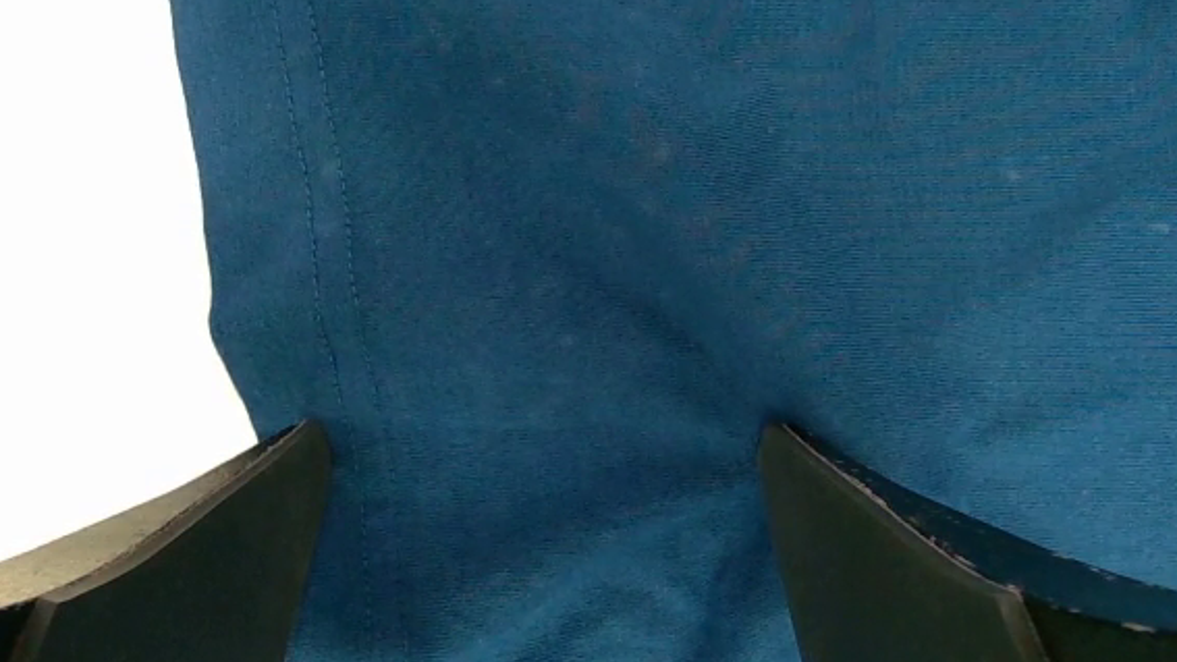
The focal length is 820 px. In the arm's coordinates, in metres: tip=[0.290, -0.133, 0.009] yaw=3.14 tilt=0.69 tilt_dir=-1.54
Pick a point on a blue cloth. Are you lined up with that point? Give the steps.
Blue cloth: pixel (619, 154)
Spot straight below the gripper: (539, 442)
Offset right in the picture ≈ 0.013 m
Offset up in the picture ≈ 0.051 m
Picture right, in the arm's axes = (cos(yaw), sin(yaw)) = (cos(3.14), sin(3.14)) = (-1.000, 0.002)
Picture up, in the arm's axes = (-sin(yaw), cos(yaw)) = (-0.002, -1.000)
Move = offset right · picture right + offset up · picture up = 0.013 · (-1.000, 0.002) + 0.051 · (-0.002, -1.000) = (-0.013, -0.051) m
Target = tip + move = (0.290, -0.133) + (-0.013, -0.051) = (0.277, -0.184) m
Distance to move = √((-0.013)² + (-0.051)²) = 0.053 m
Lined up (within 0.02 m)? 0.053 ≥ 0.02, so no
